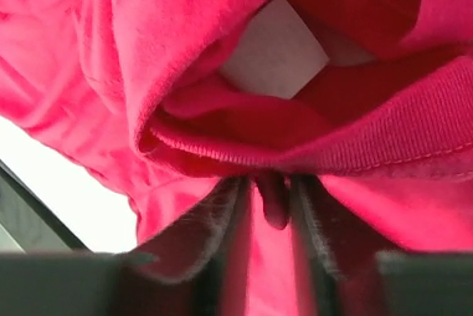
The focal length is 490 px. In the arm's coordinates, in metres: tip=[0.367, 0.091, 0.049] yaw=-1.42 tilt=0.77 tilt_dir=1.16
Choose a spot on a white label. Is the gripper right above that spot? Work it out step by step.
White label: pixel (279, 56)
Spot straight below the gripper: (335, 118)
Gap right in the picture ~ -0.013 m
Gap up in the picture ~ 0.025 m
Picture right, in the arm's axes = (cos(yaw), sin(yaw)) = (cos(-1.42), sin(-1.42)) = (0.150, -0.989)
Picture up, in the arm's axes = (-sin(yaw), cos(yaw)) = (0.989, 0.150)
Move = gap right * picture right + gap up * picture up = -0.013 * (0.150, -0.989) + 0.025 * (0.989, 0.150) = (0.023, 0.017) m
Goal = tip + move = (0.367, 0.091) + (0.023, 0.017) = (0.390, 0.108) m
Distance to move = sqrt(0.023**2 + 0.017**2) = 0.029 m
Lined up (within 0.02 m)? 0.029 >= 0.02, so no
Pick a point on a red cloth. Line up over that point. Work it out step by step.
Red cloth: pixel (88, 37)
Spot straight below the gripper: (335, 118)
Gap right in the picture ~ -0.082 m
Gap up in the picture ~ 0.024 m
Picture right, in the arm's axes = (cos(yaw), sin(yaw)) = (cos(-1.42), sin(-1.42)) = (0.150, -0.989)
Picture up, in the arm's axes = (-sin(yaw), cos(yaw)) = (0.989, 0.150)
Move = gap right * picture right + gap up * picture up = -0.082 * (0.150, -0.989) + 0.024 * (0.989, 0.150) = (0.011, 0.085) m
Goal = tip + move = (0.367, 0.091) + (0.011, 0.085) = (0.378, 0.176) m
Distance to move = sqrt(0.011**2 + 0.085**2) = 0.086 m
Lined up before moving (within 0.02 m)? 0.086 >= 0.02, so no
